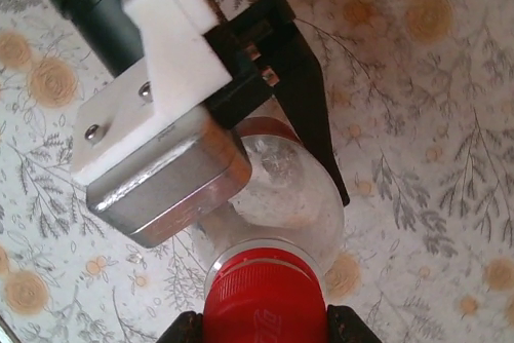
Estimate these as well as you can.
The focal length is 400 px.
The red cap at (x=266, y=340) appears at a camera distance of 9.2 centimeters.
In the wrist camera view, aligning the jaws with the bottle at (x=268, y=246) takes a move of 0.2 centimeters right and 0.9 centimeters up.
Along the tool axis, the bottle at (x=268, y=246) sits beyond the tool tip by 2.2 centimeters.
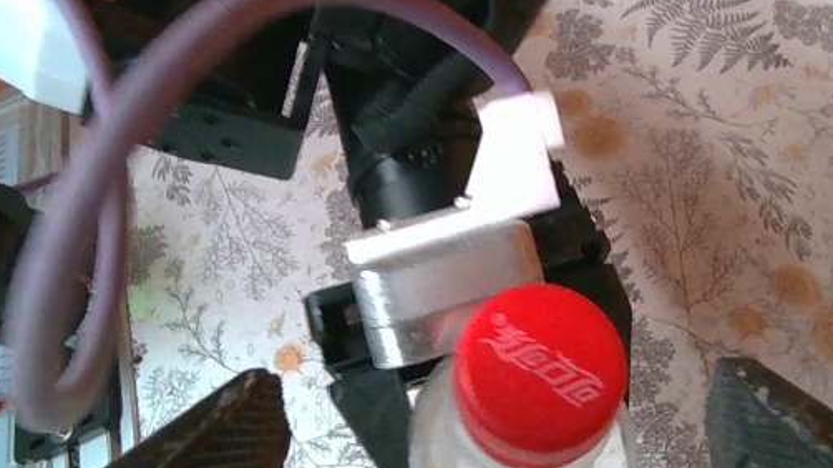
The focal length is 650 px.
The red cap at (x=540, y=365) appears at a camera distance of 10.4 centimeters.
In the wrist camera view, aligning the jaws with the bottle at (x=521, y=432) takes a move of 0.4 centimeters right and 0.9 centimeters down.
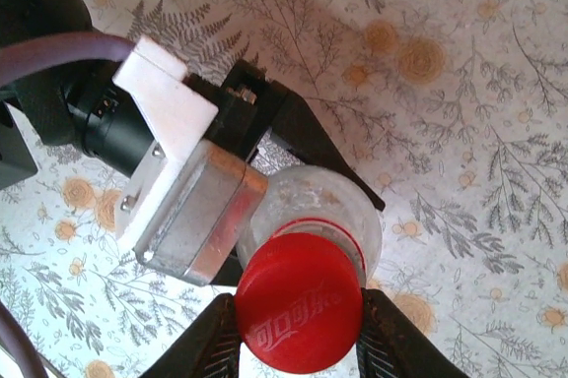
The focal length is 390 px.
The red cap at (x=299, y=301) appears at a camera distance of 8.6 centimeters.
In the wrist camera view, aligning the jaws with the red cap at (x=299, y=301) takes a move of 0.0 centimeters right and 0.9 centimeters up.
